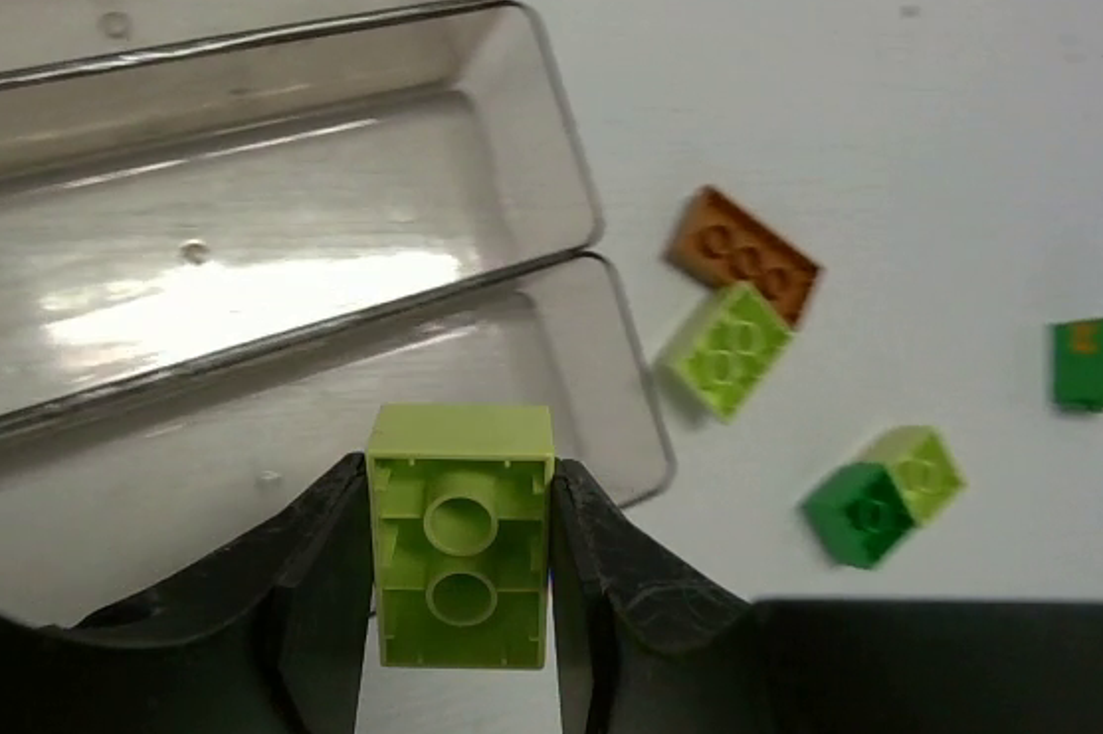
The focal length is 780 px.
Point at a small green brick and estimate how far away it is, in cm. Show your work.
Position in the image: (456, 471)
Endpoints: (460, 406), (460, 665)
Span in pixels = 665 - 406 = 259 px
True span ≈ 4.9 cm
Depth = focal length × true span / span in pixels = 780 × 4.9 / 259 = 14.8 cm
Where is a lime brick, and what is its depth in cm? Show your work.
Position in the image: (923, 469)
Endpoints: (886, 433), (947, 501)
Span in pixels = √((947 - 886)² + (501 - 433)²) = 91 px
True span ≈ 3.7 cm
Depth = focal length × true span / span in pixels = 780 × 3.7 / 91 = 31.7 cm
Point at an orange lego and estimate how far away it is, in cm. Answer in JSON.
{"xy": [725, 244], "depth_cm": 31.7}
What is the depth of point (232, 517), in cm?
25.5
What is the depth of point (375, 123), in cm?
27.8
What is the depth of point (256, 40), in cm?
20.7
